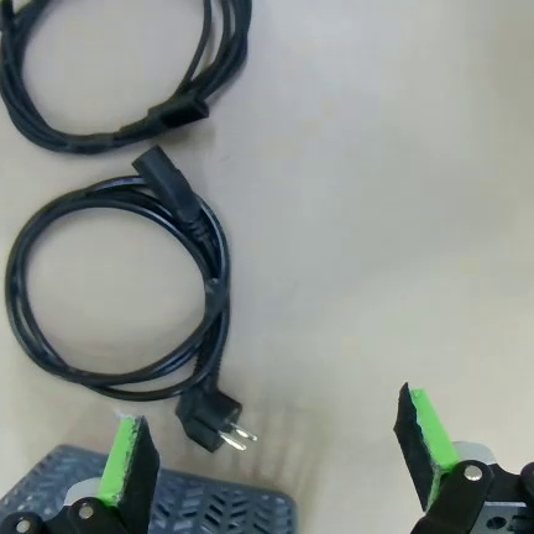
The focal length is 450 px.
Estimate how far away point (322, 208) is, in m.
0.26
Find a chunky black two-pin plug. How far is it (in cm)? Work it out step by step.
Position in the image: (205, 411)
Edge pixels: (196, 385), (225, 442)
Size in the image = √((225 - 196)² + (442 - 385)²) = 64 px
True size ≈ 4.0 cm
Depth = focal length · true size / size in the image = 450 · 4.0 / 64 = 28.1 cm
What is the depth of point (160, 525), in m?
0.25
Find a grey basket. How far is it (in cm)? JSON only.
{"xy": [211, 525], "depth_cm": 26.2}
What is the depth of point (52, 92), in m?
0.25
